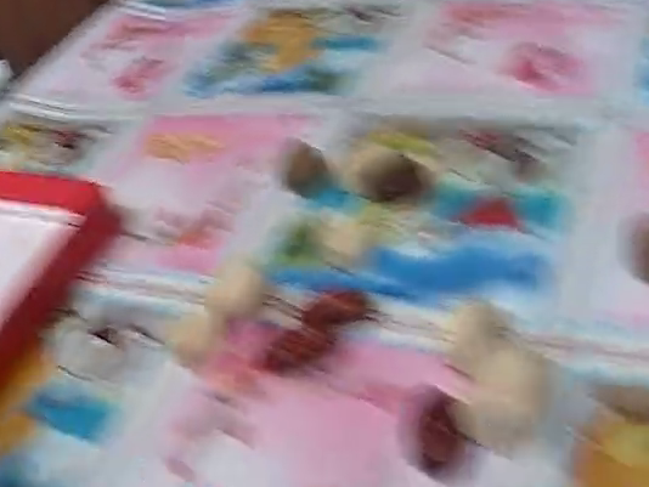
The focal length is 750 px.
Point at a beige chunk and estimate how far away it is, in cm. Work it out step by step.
Location: (508, 398)
Endpoints: (490, 447), (528, 348)
Apparent span = sqrt((528 - 490)^2 + (447 - 348)^2) = 106 px
Real span ≈ 3.2 cm
Depth = focal length * real span / apparent span = 750 * 3.2 / 106 = 22.6 cm
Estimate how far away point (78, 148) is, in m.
0.426
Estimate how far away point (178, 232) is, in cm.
34.4
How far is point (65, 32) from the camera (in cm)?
150.3
